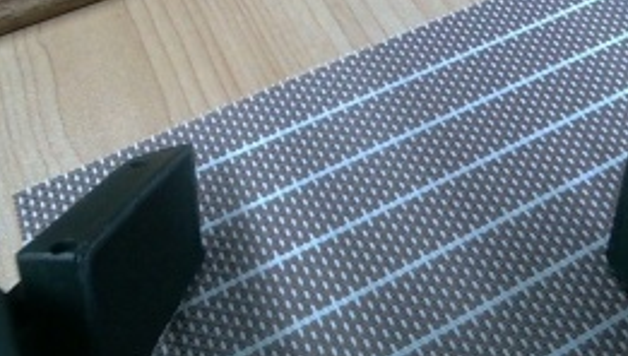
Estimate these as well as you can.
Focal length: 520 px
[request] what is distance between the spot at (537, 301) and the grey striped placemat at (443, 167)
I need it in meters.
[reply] around 0.032 meters
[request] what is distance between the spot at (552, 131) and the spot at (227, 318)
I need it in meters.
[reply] around 0.078 meters
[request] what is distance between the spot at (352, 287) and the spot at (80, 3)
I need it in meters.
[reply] around 0.100 meters
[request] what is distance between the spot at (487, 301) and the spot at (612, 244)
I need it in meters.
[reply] around 0.027 meters
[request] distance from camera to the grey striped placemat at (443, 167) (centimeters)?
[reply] around 10.8 centimeters
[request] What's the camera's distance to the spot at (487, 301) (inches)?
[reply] around 3.8 inches
